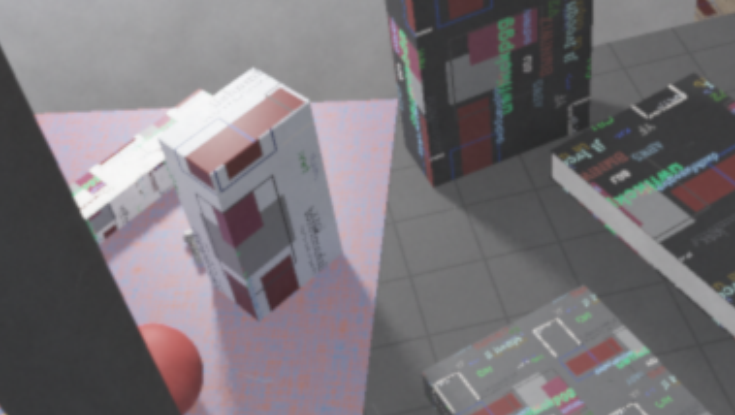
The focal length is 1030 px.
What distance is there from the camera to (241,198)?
0.718 metres

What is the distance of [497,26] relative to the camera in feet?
2.582

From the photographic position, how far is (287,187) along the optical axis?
2.458 feet

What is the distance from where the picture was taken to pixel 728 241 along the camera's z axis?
0.763 meters

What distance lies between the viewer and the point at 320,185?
0.777 m

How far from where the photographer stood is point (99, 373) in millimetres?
329

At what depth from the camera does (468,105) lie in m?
0.830

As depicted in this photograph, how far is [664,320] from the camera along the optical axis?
0.760 m
